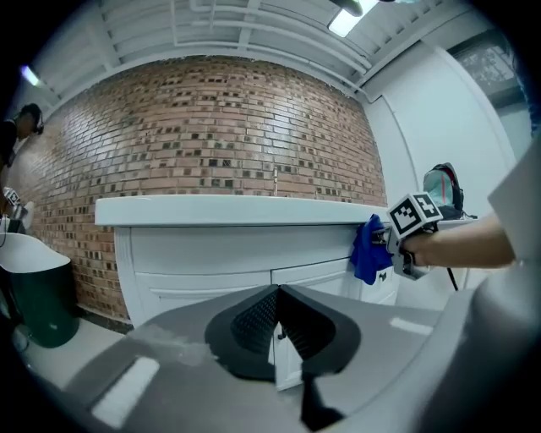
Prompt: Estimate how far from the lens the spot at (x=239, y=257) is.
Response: Around 0.234 metres.

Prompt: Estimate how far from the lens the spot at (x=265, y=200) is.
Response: Around 0.213 metres.

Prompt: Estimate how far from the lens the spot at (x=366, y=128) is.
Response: Around 1.223 metres.

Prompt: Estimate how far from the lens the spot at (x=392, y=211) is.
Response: Around 0.204 metres.

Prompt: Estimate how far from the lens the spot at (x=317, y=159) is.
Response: Around 0.896 metres.

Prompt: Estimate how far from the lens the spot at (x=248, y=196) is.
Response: Around 0.205 metres.

